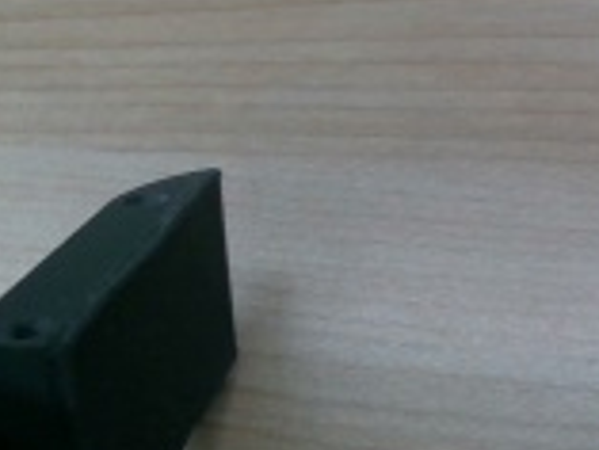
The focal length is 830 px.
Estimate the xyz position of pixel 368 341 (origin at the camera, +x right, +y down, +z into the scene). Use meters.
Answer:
(0.009, 0.015, 0.107)

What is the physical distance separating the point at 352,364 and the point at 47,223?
47 mm

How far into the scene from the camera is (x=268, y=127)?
0.403ft

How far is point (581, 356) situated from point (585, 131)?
0.03m

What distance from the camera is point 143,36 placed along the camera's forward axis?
5.28 inches

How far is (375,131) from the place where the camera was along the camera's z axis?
11.9 cm

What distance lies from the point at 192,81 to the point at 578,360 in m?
0.07

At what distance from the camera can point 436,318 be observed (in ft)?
0.35

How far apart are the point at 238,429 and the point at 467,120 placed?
51mm

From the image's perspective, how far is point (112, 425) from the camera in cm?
7.2

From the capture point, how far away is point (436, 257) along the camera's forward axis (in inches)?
4.31

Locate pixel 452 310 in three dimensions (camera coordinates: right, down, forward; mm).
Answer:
(20, 11, 106)

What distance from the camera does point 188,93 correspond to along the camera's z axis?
0.13 m

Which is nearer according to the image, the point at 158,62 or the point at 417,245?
the point at 417,245

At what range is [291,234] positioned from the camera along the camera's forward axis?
4.53 inches

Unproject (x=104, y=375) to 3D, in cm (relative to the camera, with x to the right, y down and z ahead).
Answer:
(-1.4, 1.2, 7.0)

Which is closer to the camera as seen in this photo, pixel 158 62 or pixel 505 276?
pixel 505 276

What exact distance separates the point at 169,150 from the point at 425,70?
0.04 meters

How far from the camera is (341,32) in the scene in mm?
128
